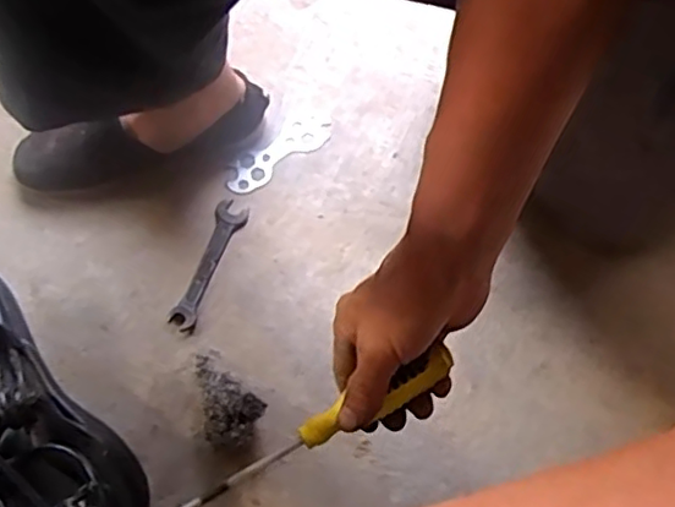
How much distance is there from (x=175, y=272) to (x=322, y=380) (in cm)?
18.1

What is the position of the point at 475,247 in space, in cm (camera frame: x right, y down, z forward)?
(7.5, -0.3, 38.7)

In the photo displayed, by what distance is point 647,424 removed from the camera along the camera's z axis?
60.0 cm

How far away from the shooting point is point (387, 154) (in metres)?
0.723

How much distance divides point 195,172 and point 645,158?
41.5 centimetres

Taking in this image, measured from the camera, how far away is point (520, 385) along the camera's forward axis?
2.042ft

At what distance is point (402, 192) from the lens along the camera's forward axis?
27.70 inches

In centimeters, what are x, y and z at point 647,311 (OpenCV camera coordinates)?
(28.5, 5.4, 65.3)

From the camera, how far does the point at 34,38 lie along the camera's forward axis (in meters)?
0.433

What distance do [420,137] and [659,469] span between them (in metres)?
0.638

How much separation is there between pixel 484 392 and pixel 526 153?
1.023 feet

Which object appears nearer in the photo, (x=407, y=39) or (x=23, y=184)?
(x=23, y=184)

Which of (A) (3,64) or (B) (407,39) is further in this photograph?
(B) (407,39)

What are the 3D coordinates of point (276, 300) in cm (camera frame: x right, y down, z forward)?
(-5.7, 4.4, 66.1)

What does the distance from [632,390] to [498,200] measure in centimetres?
32.8

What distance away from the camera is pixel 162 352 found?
2.086ft

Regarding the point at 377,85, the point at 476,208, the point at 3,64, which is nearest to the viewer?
the point at 476,208

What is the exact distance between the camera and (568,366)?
24.68 inches

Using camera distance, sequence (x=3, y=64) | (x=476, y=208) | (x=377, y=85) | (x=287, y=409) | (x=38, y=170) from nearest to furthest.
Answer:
(x=476, y=208) < (x=3, y=64) < (x=287, y=409) < (x=38, y=170) < (x=377, y=85)

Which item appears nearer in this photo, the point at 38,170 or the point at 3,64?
the point at 3,64

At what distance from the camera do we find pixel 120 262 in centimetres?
67.0

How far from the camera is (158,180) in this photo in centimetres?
69.5

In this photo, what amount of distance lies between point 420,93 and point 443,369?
0.391 m
